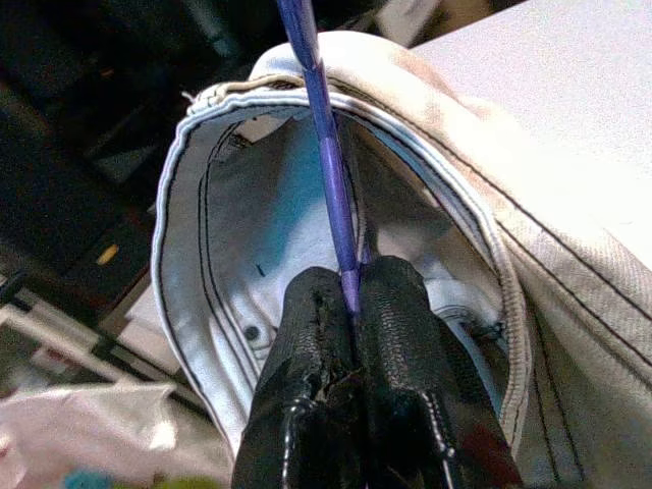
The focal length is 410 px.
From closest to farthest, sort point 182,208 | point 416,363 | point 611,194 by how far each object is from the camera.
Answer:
point 416,363 < point 182,208 < point 611,194

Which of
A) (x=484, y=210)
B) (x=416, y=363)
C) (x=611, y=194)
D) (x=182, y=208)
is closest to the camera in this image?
(x=416, y=363)

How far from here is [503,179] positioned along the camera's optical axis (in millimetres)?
92

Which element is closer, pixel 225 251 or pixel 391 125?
pixel 391 125

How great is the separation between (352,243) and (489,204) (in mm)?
32

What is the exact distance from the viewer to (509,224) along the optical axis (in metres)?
0.092

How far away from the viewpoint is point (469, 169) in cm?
9.5

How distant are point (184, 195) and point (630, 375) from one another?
0.411ft

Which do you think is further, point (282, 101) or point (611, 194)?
point (611, 194)

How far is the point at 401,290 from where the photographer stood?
0.246ft

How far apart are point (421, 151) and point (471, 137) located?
0.014 m

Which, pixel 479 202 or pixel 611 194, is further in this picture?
pixel 611 194

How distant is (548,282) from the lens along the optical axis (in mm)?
92

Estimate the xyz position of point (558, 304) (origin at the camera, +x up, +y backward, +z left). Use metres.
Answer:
(-0.015, -0.094, -0.053)

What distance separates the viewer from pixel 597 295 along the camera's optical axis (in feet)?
0.293

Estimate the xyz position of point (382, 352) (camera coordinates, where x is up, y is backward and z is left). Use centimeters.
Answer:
(-1.7, -6.3, -0.8)

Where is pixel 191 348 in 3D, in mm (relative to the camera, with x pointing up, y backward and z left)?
(-39, -145, 48)

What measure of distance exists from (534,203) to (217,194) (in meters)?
0.094

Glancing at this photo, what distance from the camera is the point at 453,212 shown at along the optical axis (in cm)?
9.6

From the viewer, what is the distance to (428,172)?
0.312ft

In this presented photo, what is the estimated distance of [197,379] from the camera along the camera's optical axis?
14.7 centimetres

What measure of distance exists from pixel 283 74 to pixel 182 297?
3.22 inches

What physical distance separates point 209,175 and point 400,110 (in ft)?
0.216
